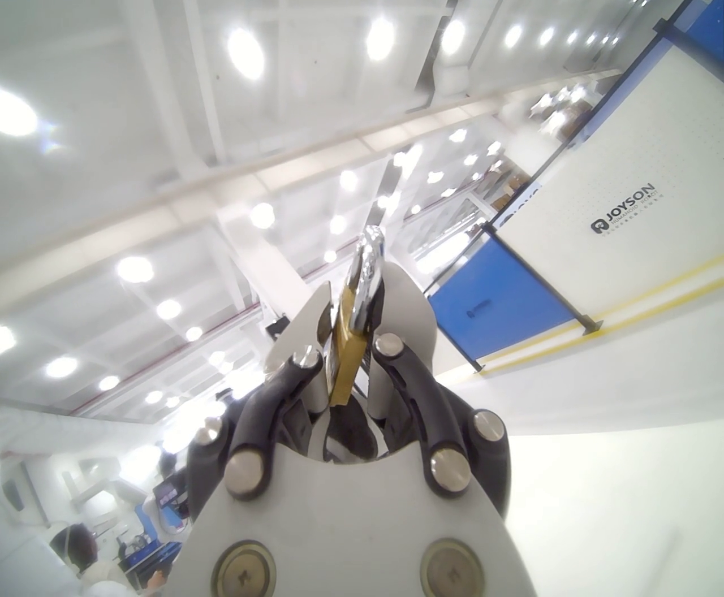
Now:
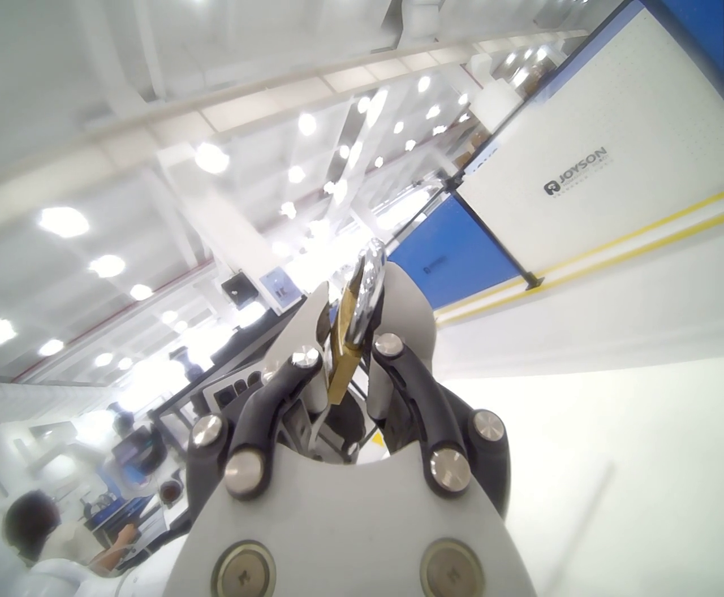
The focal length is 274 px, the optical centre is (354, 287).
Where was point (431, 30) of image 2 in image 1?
[462, 87]
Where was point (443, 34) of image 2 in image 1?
[474, 89]
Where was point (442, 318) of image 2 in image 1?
[489, 365]
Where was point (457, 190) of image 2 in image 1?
[497, 232]
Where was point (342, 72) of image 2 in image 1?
[379, 132]
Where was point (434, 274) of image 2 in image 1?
[478, 318]
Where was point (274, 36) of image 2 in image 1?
[319, 107]
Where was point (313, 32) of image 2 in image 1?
[352, 101]
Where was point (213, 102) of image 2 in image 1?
[266, 165]
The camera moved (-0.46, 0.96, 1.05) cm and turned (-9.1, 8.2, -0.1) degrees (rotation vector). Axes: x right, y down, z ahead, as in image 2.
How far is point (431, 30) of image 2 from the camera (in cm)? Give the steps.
Same point in image 1: (462, 87)
Lens distortion: too large to triangulate
Estimated depth ≈ 383.2 cm
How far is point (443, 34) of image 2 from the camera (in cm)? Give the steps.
Same point in image 1: (474, 89)
Lens distortion: too large to triangulate
Estimated depth ≈ 401.0 cm
